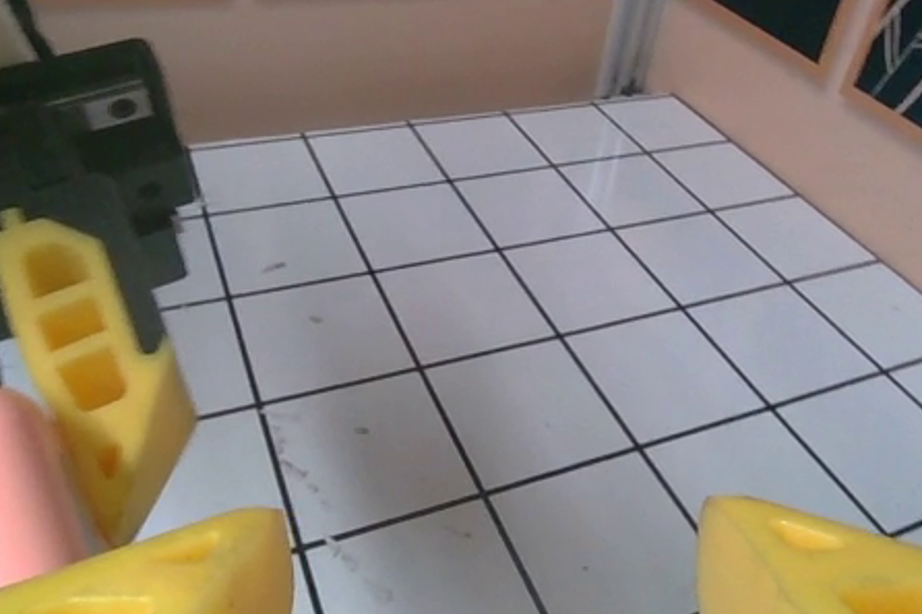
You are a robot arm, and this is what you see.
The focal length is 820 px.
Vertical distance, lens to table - 37 centimeters
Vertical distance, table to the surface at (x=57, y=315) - 26 centimeters
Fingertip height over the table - 29 centimeters
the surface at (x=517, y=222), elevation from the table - 0 centimeters
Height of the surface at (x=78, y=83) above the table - 28 centimeters
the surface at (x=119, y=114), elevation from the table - 27 centimeters
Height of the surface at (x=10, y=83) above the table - 28 centimeters
